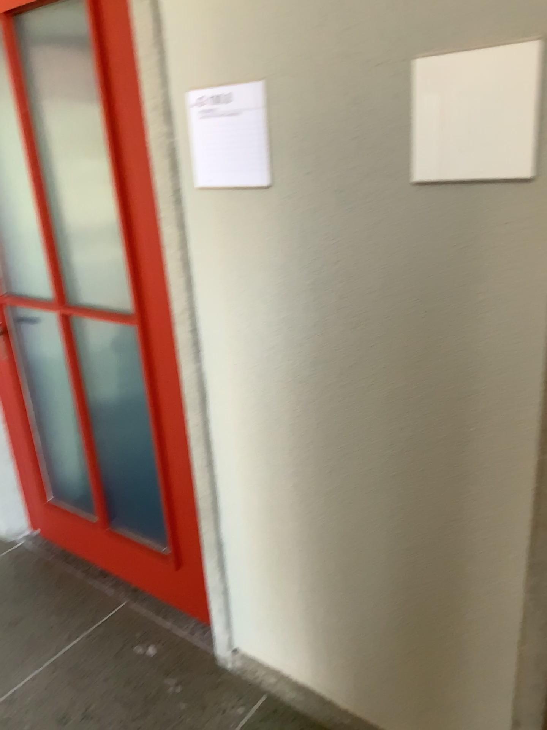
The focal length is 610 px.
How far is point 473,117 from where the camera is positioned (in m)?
1.02

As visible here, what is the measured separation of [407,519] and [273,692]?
86 cm

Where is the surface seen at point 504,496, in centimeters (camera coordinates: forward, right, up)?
(121, 46, -28)

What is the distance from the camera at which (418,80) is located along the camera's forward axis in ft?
3.48

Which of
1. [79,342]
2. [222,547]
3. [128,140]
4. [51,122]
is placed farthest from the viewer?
[51,122]

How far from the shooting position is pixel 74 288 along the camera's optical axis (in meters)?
2.76

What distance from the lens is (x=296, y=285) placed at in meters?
1.35

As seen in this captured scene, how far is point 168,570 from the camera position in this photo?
2.12 m

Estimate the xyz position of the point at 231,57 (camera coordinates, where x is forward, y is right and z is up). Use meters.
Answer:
(1.26, -0.09, 0.62)

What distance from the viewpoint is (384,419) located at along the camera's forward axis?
132 centimetres

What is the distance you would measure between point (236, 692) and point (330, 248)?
1.41 metres

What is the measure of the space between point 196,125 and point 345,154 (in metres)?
0.38

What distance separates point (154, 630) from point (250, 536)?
2.35ft

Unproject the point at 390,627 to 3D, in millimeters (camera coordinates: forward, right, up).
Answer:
(1497, 291, -666)

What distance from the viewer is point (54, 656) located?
2.06 metres

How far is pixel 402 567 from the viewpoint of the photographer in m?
1.42

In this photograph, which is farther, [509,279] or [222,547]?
[222,547]

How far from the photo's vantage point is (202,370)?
160cm

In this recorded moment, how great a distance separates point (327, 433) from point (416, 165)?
2.07ft

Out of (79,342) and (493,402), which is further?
(79,342)

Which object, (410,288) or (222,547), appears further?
(222,547)

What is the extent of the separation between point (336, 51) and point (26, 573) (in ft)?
7.47

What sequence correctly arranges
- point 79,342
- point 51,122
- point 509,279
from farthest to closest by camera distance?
point 51,122 > point 79,342 > point 509,279
